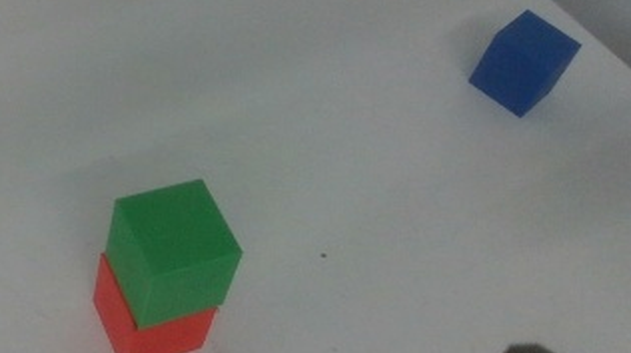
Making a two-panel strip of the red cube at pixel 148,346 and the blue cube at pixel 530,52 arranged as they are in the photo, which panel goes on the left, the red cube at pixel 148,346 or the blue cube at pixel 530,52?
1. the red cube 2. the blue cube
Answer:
1
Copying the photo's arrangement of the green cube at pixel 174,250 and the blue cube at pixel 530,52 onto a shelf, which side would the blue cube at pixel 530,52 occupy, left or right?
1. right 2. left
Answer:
1
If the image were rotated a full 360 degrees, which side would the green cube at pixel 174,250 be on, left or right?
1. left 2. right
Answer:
1
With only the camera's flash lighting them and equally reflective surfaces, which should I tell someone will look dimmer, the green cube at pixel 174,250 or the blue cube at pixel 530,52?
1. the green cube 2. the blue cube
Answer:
2
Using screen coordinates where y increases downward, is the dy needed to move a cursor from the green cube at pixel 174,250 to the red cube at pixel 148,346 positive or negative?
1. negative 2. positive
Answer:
2
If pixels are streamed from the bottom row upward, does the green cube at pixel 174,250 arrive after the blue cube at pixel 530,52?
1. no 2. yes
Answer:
1
